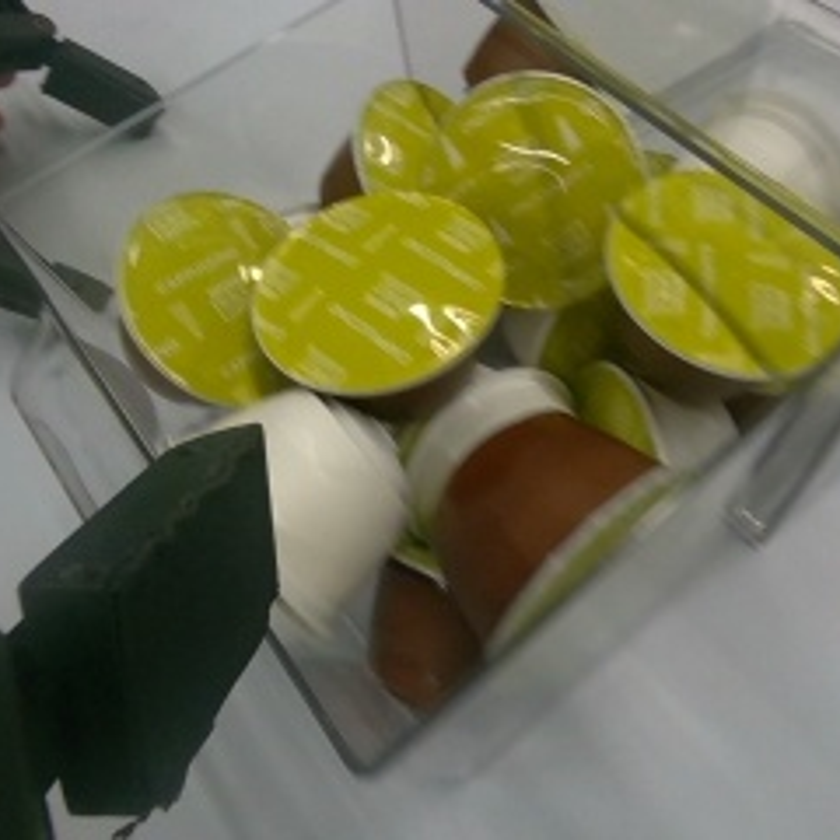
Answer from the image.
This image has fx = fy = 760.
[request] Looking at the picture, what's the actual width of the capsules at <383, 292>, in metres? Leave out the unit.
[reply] 0.053
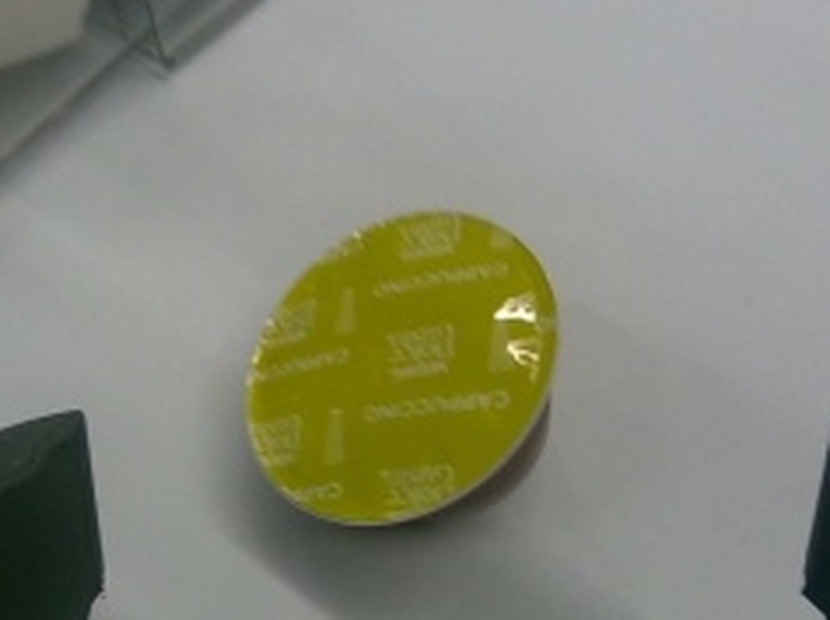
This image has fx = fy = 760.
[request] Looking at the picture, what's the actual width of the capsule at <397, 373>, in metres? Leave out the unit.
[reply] 0.053
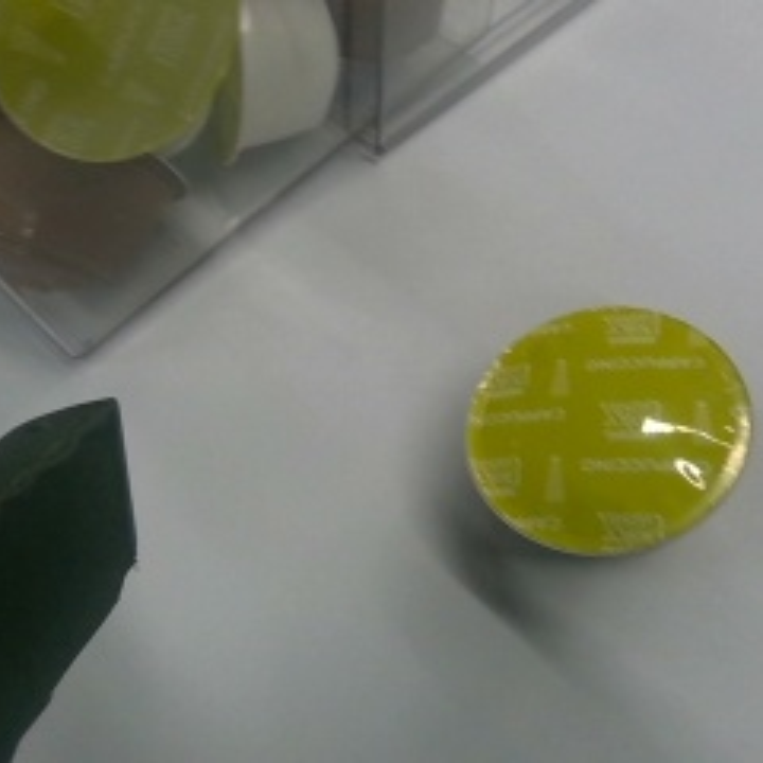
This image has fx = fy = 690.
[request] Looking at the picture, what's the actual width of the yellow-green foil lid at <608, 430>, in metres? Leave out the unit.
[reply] 0.052
